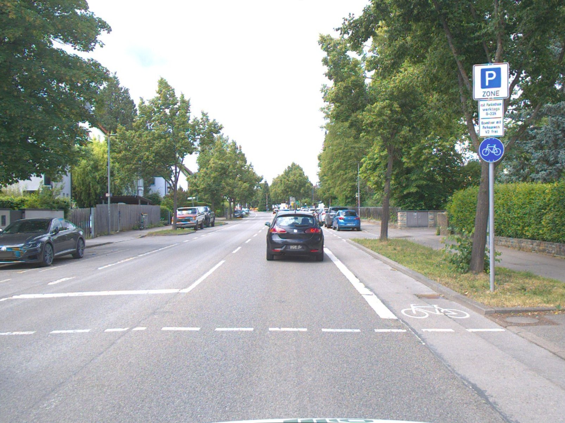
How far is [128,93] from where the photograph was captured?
246 feet

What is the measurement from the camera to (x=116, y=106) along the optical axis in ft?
240

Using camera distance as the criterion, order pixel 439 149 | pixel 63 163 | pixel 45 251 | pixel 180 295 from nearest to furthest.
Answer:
pixel 180 295
pixel 45 251
pixel 63 163
pixel 439 149

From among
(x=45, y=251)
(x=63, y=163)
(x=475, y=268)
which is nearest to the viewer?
(x=475, y=268)

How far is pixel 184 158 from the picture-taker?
41.5 metres

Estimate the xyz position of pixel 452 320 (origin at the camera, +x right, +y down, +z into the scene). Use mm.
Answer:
(2373, 1462, 7913)

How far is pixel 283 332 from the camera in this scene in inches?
282

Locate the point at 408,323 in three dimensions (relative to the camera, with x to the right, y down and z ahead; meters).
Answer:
(1.71, 1.46, 7.73)

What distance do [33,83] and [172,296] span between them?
1709 cm

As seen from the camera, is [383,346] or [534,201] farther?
[534,201]

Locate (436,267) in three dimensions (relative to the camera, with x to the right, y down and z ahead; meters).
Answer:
(3.83, 1.33, 14.06)

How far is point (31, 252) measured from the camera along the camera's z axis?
16.7m

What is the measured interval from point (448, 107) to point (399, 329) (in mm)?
9445

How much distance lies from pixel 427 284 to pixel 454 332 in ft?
15.1

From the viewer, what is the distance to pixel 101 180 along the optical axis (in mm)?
49555

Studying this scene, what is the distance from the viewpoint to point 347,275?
13359mm

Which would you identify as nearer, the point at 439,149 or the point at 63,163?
the point at 63,163

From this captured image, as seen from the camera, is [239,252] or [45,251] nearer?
[45,251]

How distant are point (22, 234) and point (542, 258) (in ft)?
50.3

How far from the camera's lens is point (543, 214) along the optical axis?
676 inches

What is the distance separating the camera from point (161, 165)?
4023 cm

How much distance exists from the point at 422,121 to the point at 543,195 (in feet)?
20.7

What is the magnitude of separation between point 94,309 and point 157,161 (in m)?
31.3
